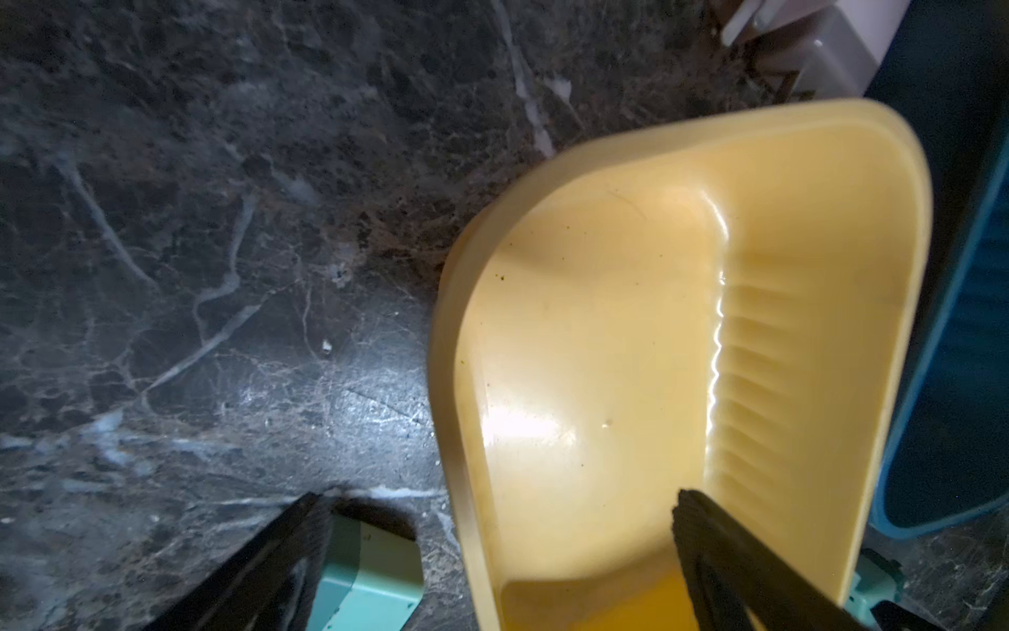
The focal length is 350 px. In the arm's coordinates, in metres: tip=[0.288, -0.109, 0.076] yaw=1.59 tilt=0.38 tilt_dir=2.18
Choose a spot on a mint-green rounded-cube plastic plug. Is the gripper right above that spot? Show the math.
Mint-green rounded-cube plastic plug: at (370, 580)
Going straight down, the gripper lands at: (452, 398)
Offset right in the image ≈ -0.038 m
Offset up in the image ≈ -0.054 m
Image right, in the arm's axes = (cos(yaw), sin(yaw)) = (cos(1.59), sin(1.59)) = (-0.019, 1.000)
Image up, in the arm's axes = (-sin(yaw), cos(yaw)) = (-1.000, -0.019)
Move = offset right × image right + offset up × image up = -0.038 × (-0.019, 1.000) + (-0.054) × (-1.000, -0.019) = (0.055, -0.037) m
Target = tip + move = (0.288, -0.109) + (0.055, -0.037) = (0.343, -0.146) m
Distance to move = √(0.055² + (-0.037)²) = 0.066 m
Lined up (within 0.02 m)? 0.066 ≥ 0.02, so no
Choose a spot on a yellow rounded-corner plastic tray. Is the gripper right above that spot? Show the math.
Yellow rounded-corner plastic tray: at (453, 348)
Going straight down, the gripper lands at: (452, 398)
Offset right in the image ≈ -0.011 m
Offset up in the image ≈ 0.045 m
Image right, in the arm's axes = (cos(yaw), sin(yaw)) = (cos(1.59), sin(1.59)) = (-0.019, 1.000)
Image up, in the arm's axes = (-sin(yaw), cos(yaw)) = (-1.000, -0.019)
Move = offset right × image right + offset up × image up = -0.011 × (-0.019, 1.000) + 0.045 × (-1.000, -0.019) = (-0.045, -0.012) m
Target = tip + move = (0.288, -0.109) + (-0.045, -0.012) = (0.243, -0.121) m
Distance to move = √((-0.045)² + (-0.012)²) = 0.047 m
Lined up (within 0.02 m)? 0.047 ≥ 0.02, so no
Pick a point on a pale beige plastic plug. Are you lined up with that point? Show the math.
Pale beige plastic plug: at (836, 59)
Going straight down, the gripper lands at: (452, 398)
Offset right in the image ≈ 0.145 m
Offset up in the image ≈ 0.124 m
Image right, in the arm's axes = (cos(yaw), sin(yaw)) = (cos(1.59), sin(1.59)) = (-0.019, 1.000)
Image up, in the arm's axes = (-sin(yaw), cos(yaw)) = (-1.000, -0.019)
Move = offset right × image right + offset up × image up = 0.145 × (-0.019, 1.000) + 0.124 × (-1.000, -0.019) = (-0.127, 0.143) m
Target = tip + move = (0.288, -0.109) + (-0.127, 0.143) = (0.161, 0.034) m
Distance to move = √((-0.127)² + 0.143²) = 0.191 m
Lined up (within 0.02 m)? 0.191 ≥ 0.02, so no
